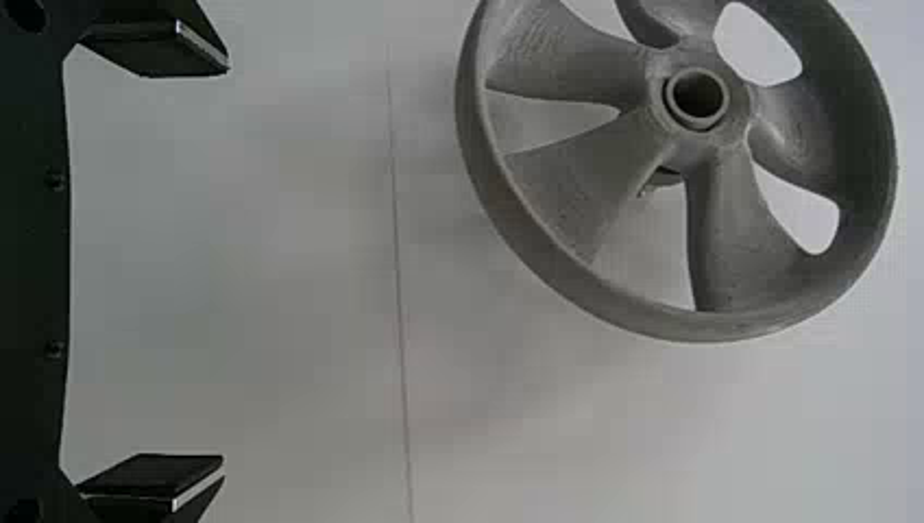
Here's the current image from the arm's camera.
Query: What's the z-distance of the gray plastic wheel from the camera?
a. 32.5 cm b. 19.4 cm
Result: a
